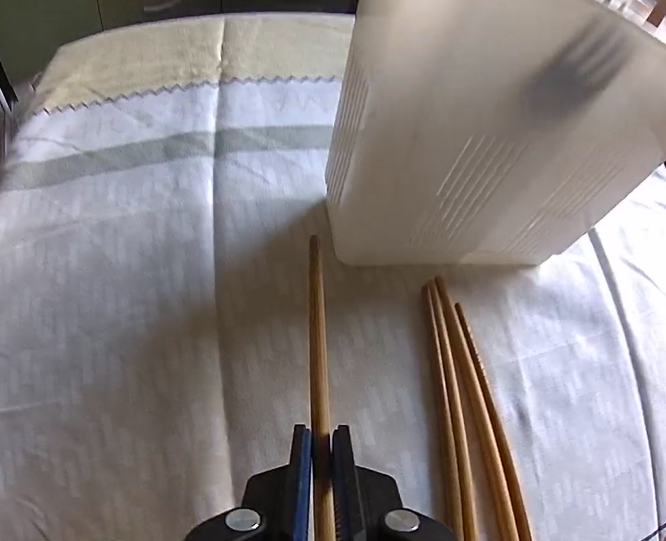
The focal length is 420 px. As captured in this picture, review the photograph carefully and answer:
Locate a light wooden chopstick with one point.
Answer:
(318, 333)

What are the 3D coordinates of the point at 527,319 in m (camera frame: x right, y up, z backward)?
(0.106, -0.024, -0.211)

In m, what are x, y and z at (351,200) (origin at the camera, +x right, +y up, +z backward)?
(0.007, 0.028, -0.164)

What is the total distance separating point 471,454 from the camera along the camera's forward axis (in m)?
0.171

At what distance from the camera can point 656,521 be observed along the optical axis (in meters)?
0.164

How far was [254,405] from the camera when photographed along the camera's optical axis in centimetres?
16.7

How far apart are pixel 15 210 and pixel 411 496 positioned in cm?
26.2

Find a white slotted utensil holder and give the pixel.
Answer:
[493,149]

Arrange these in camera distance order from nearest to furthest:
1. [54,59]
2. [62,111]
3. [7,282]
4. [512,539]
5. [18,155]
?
[512,539] → [7,282] → [18,155] → [62,111] → [54,59]

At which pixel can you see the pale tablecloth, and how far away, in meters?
(118, 299), 0.180 meters

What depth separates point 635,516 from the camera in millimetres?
165

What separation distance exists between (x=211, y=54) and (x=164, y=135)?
9.8 centimetres

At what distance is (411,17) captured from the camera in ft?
0.301

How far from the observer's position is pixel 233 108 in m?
0.253

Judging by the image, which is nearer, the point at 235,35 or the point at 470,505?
the point at 470,505

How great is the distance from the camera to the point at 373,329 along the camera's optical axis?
0.634ft

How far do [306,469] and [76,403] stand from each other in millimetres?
122

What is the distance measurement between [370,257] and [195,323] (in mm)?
87

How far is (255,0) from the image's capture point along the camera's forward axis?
1.465 m

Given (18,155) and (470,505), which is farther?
(18,155)
